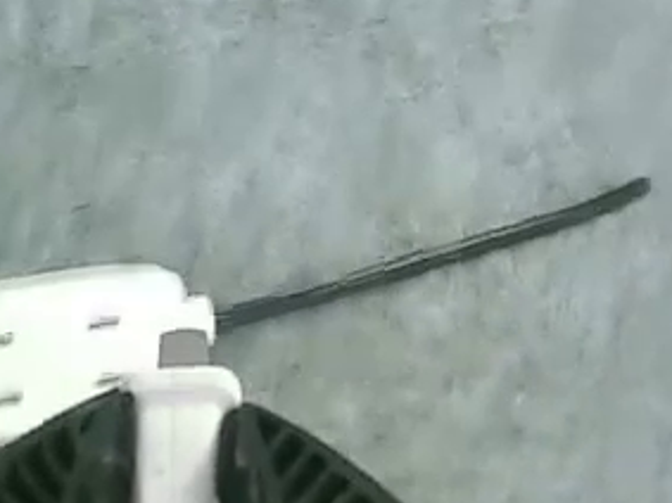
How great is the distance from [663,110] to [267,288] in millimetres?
115

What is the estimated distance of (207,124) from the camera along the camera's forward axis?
0.768ft

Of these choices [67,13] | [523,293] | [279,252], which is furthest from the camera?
[523,293]

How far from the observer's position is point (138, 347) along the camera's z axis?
21.5 centimetres

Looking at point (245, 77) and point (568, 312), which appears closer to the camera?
point (245, 77)

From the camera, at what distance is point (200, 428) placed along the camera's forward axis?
0.129 meters

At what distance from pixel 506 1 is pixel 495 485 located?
12.1 cm

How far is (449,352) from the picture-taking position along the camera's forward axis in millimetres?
267

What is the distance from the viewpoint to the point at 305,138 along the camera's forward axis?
244mm

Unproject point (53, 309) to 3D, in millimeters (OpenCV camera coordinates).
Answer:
(-56, 11, 208)

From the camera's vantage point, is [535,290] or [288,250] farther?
[535,290]

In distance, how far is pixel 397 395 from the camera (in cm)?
26.3

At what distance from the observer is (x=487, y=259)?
0.268 metres

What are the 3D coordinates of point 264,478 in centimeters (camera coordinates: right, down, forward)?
(-0.8, 2.5, 11.6)

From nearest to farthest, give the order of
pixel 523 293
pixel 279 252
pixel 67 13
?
pixel 67 13, pixel 279 252, pixel 523 293

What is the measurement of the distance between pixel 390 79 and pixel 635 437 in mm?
121

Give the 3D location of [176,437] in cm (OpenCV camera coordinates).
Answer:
(-1.9, 2.2, 12.8)

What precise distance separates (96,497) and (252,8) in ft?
0.473

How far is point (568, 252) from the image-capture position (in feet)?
0.909

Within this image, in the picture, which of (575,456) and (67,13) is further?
(575,456)

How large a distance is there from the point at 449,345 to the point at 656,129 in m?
0.078

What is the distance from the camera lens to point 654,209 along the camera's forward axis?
286mm

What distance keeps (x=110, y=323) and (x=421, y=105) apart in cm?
9.2
